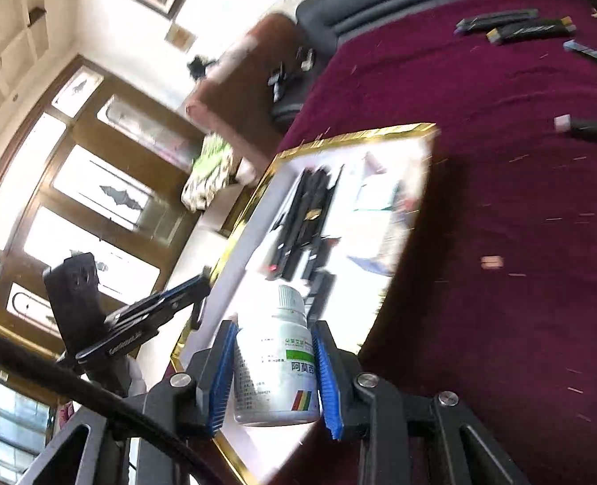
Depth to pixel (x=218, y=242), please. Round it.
Roughly 2.35 metres
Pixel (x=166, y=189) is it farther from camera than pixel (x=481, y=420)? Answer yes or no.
Yes
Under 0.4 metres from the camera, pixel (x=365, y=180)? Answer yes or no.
Yes
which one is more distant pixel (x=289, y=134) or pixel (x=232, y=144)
Pixel (x=232, y=144)
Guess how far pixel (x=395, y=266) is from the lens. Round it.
Roughly 0.16 metres
